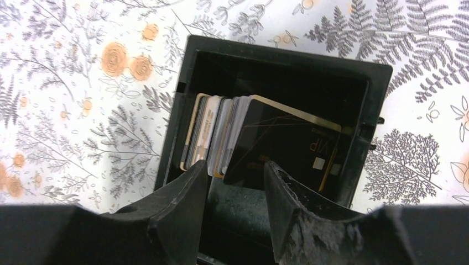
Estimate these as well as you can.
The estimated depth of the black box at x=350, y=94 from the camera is 161 millimeters.
